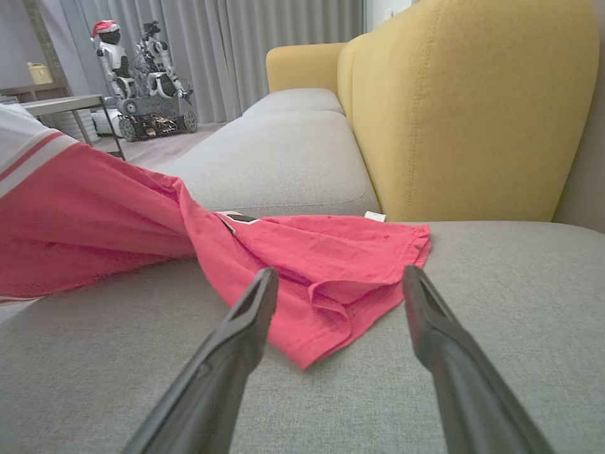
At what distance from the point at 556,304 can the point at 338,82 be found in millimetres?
2344

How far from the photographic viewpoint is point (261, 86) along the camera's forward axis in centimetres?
351.9

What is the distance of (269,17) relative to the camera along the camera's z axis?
10.622 ft

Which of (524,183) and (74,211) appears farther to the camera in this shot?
(524,183)

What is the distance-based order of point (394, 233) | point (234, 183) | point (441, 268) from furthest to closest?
point (234, 183) → point (394, 233) → point (441, 268)

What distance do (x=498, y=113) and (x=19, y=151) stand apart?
551mm

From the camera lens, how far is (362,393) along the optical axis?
0.20m

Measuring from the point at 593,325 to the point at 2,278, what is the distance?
50.8 centimetres

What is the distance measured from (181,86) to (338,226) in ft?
11.10

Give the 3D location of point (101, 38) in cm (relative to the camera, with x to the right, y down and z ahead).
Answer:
(-184.4, -173.8, 312.6)

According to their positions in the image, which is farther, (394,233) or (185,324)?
(394,233)

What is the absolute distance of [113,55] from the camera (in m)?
3.18

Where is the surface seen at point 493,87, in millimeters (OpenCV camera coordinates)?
(276, -203, 436)

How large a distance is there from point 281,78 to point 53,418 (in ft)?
9.36

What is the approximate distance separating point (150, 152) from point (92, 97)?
0.63 meters

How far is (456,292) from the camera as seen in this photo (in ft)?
0.89

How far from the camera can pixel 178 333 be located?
26.2 cm

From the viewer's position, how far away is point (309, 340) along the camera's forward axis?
0.748 feet

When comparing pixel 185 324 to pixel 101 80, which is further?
pixel 101 80

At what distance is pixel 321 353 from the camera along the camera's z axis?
219 mm

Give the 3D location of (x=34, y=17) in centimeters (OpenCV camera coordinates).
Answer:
(-224.6, -175.8, 283.2)

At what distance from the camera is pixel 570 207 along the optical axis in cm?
50.6

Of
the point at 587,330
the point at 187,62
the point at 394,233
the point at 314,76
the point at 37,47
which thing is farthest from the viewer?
the point at 187,62
